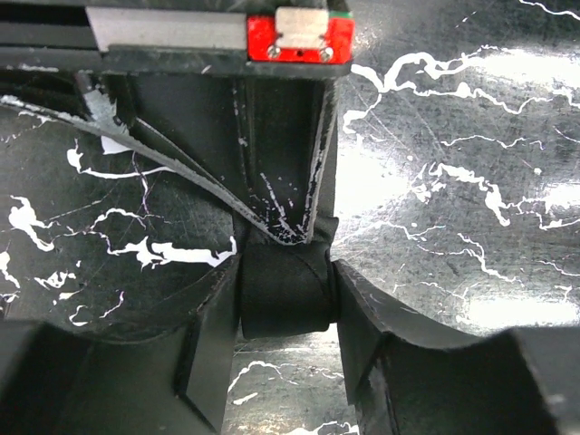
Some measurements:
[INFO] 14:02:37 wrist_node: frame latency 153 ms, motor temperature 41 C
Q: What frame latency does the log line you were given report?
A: The log line reports a frame latency of 153 ms.
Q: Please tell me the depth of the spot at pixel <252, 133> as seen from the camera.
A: 0.105 m
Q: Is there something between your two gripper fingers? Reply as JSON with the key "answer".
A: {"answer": "yes"}
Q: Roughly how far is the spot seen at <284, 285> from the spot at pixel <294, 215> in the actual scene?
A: 0.027 m
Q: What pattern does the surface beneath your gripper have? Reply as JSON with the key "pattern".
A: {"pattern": "marble-like veins"}
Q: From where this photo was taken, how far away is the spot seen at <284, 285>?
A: 0.132 m
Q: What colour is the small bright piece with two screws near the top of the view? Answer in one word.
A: Red
